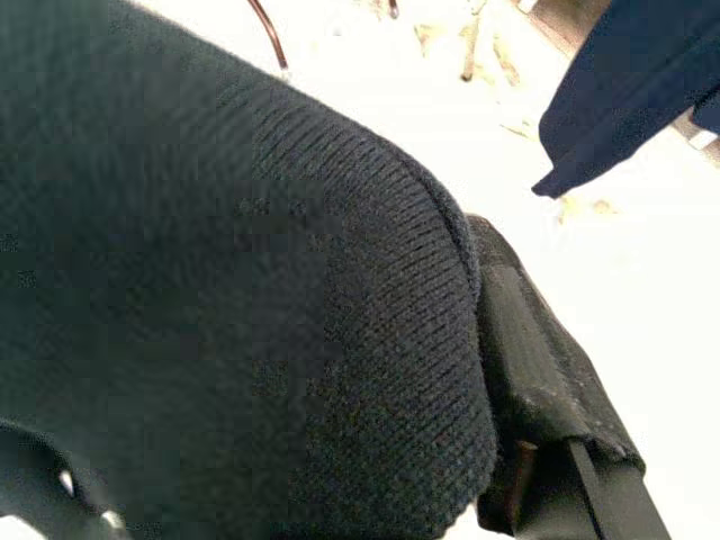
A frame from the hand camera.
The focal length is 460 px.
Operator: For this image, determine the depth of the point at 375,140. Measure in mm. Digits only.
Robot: 63
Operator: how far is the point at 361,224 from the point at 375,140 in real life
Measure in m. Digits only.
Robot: 0.012
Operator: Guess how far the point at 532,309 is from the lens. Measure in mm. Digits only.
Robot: 66
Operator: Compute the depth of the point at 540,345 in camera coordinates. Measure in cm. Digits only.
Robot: 6.1
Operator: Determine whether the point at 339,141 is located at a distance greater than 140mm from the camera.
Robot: no
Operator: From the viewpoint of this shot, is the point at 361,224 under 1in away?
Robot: no
